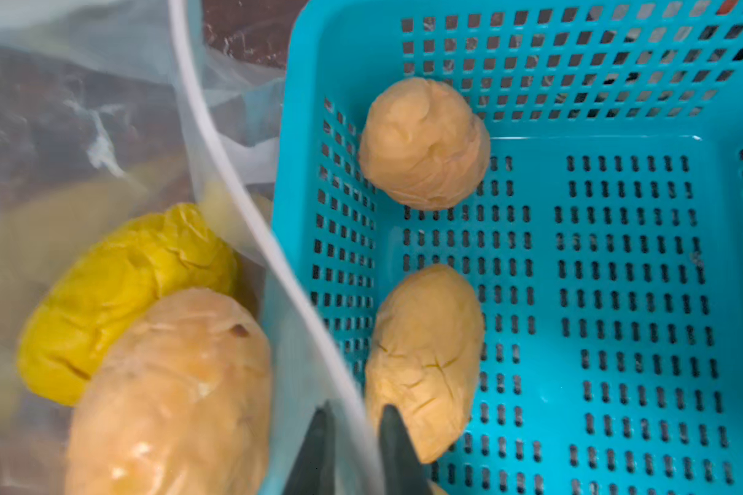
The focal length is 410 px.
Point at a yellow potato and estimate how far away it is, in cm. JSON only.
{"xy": [422, 141], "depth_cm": 19.8}
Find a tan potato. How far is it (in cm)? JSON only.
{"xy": [427, 341], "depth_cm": 19.2}
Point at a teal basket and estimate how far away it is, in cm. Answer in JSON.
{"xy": [697, 241], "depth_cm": 23.8}
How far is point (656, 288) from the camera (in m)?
0.232
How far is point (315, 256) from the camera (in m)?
0.180
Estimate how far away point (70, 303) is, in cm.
14.9
